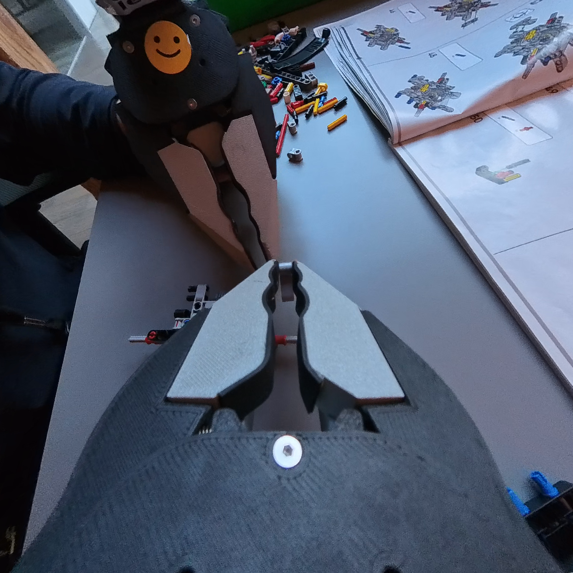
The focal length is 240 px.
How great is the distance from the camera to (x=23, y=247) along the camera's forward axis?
0.282 meters

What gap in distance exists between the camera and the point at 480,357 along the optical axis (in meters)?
0.141

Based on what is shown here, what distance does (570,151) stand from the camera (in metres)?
0.175

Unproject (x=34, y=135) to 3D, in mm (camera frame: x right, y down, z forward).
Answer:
(-274, -165, 261)

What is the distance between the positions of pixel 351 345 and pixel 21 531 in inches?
16.54

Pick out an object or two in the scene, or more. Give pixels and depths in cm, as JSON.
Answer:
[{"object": "open instruction booklet", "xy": [483, 173], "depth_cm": 18.4}, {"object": "green box", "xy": [248, 12], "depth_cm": 37.6}]

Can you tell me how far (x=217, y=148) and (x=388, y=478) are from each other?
0.670 ft

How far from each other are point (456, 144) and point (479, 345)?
0.544 feet

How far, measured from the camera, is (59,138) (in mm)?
260

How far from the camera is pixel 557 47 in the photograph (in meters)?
0.188

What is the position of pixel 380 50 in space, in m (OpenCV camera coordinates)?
(0.107, -0.269, 0.275)

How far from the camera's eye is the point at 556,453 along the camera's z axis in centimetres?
11.8

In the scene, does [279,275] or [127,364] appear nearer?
[279,275]

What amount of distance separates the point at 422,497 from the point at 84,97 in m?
0.377

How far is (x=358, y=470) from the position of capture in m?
0.047

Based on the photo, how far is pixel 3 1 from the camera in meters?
3.126

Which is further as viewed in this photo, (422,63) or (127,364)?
(422,63)

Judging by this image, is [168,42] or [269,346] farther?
[168,42]
